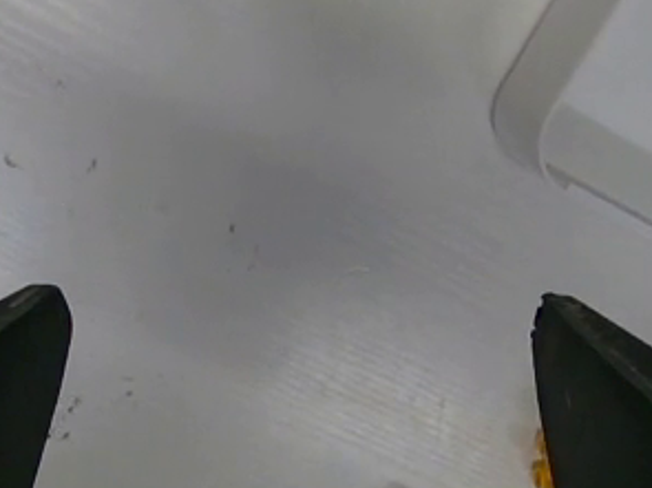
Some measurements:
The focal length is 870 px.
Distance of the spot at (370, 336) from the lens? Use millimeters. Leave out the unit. 328
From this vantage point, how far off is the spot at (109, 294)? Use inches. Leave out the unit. 12.0
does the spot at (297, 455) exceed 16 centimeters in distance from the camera Yes
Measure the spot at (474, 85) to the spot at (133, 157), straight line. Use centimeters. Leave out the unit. 11.9
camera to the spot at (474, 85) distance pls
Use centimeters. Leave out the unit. 29.9
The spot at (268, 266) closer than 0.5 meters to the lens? Yes
